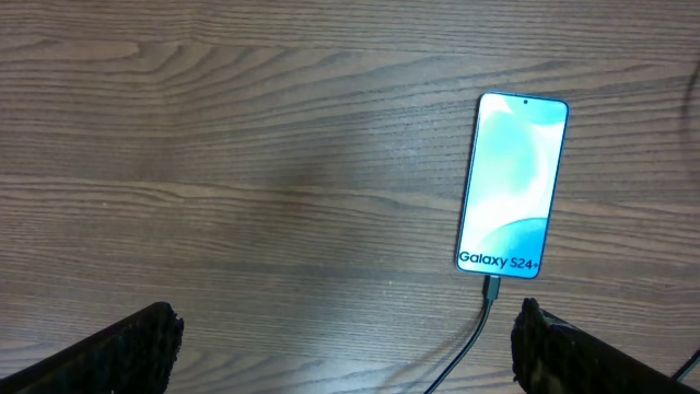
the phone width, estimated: 75 millimetres.
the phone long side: 156 millimetres.
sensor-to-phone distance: 302 millimetres.
